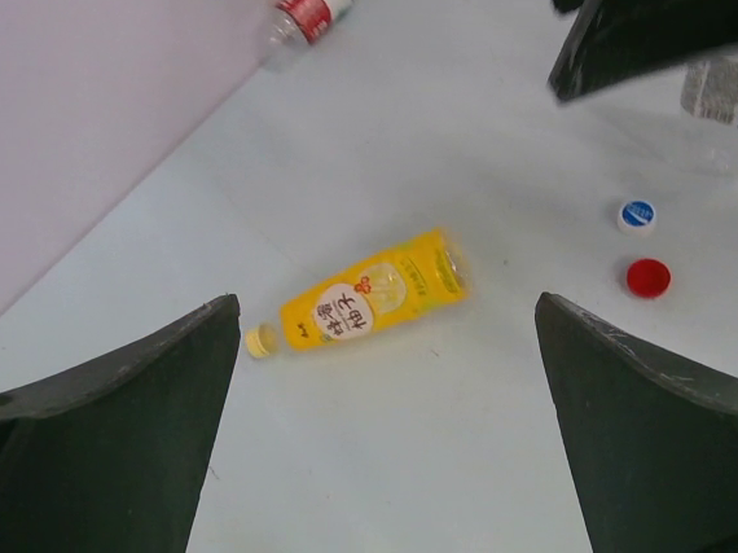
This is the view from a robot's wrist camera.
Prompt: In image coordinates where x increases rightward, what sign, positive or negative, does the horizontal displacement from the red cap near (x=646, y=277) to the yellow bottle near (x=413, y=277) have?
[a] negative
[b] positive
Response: [a]

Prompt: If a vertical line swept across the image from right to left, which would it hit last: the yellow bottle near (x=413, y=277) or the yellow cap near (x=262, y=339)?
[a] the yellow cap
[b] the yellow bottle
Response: [a]

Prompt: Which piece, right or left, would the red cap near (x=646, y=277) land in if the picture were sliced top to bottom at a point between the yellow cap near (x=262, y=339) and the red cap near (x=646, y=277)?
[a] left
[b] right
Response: [b]

